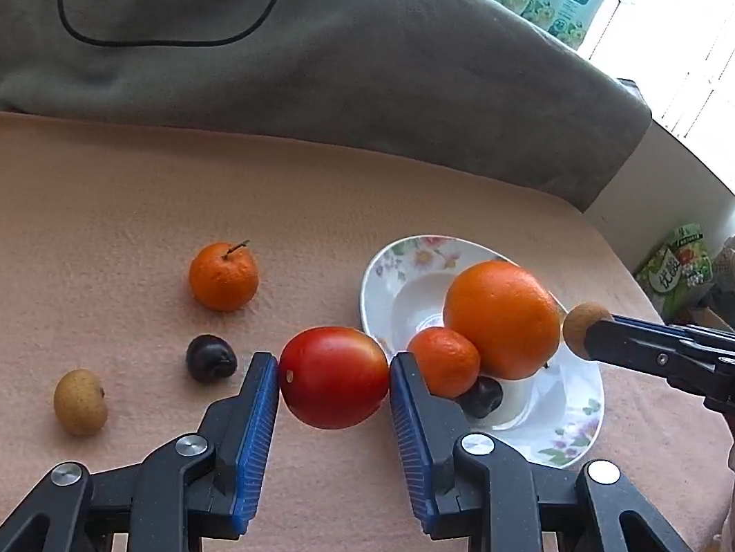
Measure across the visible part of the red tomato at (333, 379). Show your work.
True size ≈ 2.9 cm
Edges: (333, 326), (333, 428)
Size in the image = 428 − 326 = 102 px
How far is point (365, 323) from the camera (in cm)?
21.1
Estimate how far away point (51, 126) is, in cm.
27.2
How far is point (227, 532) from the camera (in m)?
0.066
